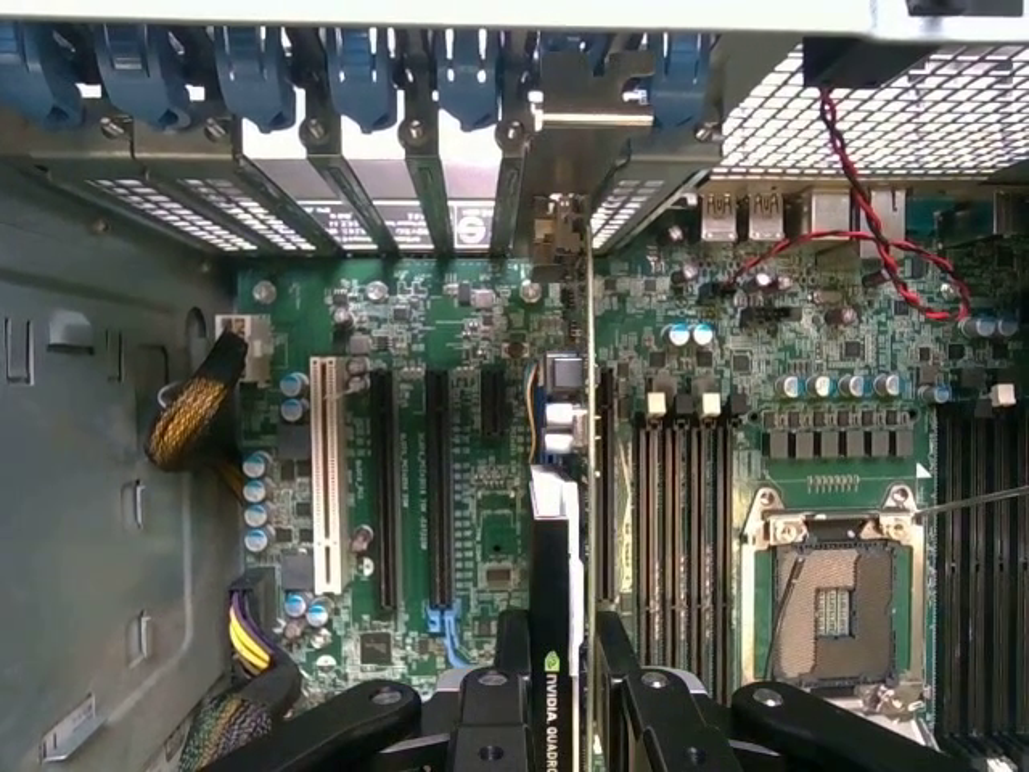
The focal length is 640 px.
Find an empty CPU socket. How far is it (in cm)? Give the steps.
Position in the image: (836, 611)
Edges: (834, 542), (834, 687)
Apparent size = 687 - 542 = 145 px
True size ≈ 5.9 cm
Depth = focal length * true size / apparent size = 640 * 5.9 / 145 = 26.0 cm
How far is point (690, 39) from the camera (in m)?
0.12
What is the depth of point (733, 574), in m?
0.25
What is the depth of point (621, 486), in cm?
24.7
